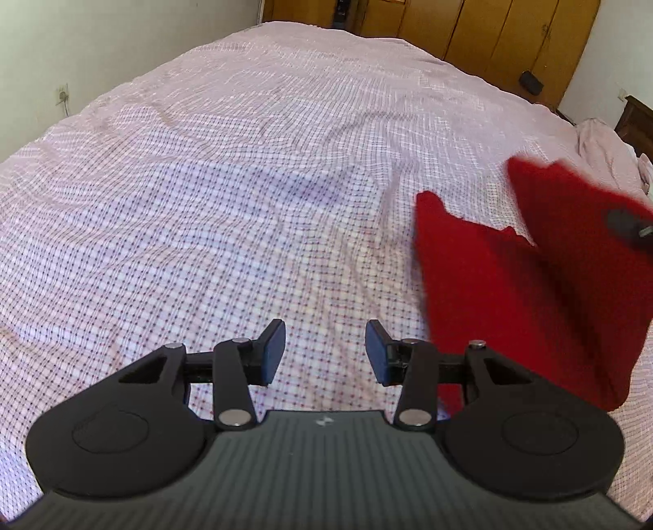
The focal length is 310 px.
Need depth of the bed @ <203, 183> from the camera. In centimeters, please.
27.3 cm
Need depth of pixel <389, 225> from the camera. In centimeters, please.
29.8 cm
Need depth of pixel <402, 286> from the camera. In centimeters, please.
26.0 cm
